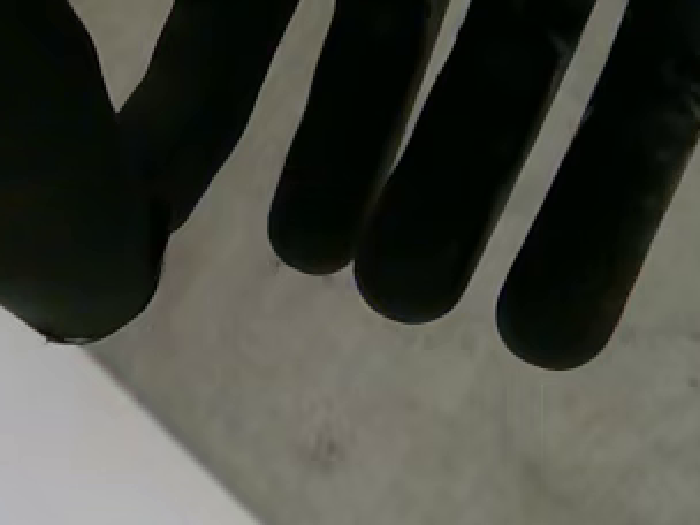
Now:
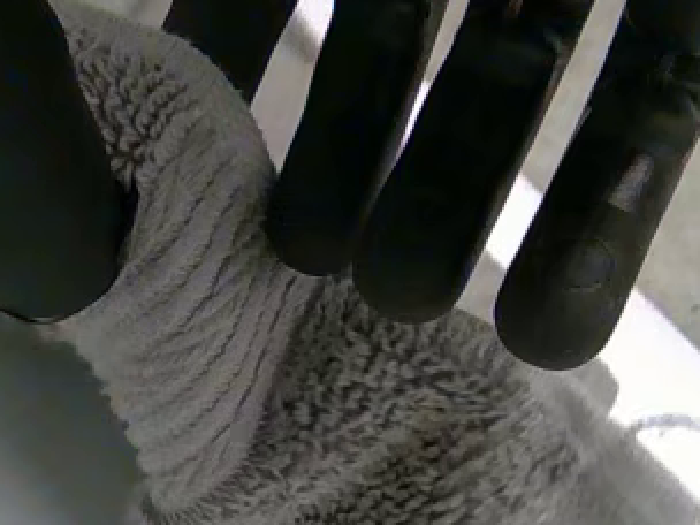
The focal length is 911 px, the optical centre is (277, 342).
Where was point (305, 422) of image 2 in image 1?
out of view
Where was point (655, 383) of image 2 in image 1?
out of view
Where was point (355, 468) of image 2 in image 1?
out of view
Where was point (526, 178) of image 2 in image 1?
out of view
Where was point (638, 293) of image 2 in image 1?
out of view
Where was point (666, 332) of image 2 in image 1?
out of view
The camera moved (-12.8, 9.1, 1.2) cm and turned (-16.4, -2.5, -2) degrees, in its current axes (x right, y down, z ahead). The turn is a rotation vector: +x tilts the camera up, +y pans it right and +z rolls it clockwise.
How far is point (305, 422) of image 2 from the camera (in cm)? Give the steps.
In image 1: out of view, so can't triangulate
Depth by eye ≈ 15.7 cm
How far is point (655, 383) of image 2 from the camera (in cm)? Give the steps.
In image 1: out of view, so can't triangulate
Depth by eye ≈ 50.0 cm
